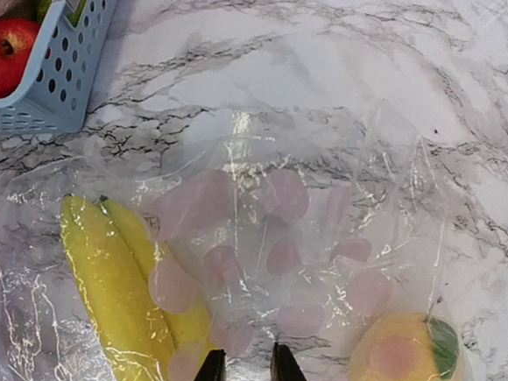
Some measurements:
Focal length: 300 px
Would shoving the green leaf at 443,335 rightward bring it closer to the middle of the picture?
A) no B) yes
A) no
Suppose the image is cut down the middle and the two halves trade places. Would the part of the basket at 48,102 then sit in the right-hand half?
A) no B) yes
B) yes
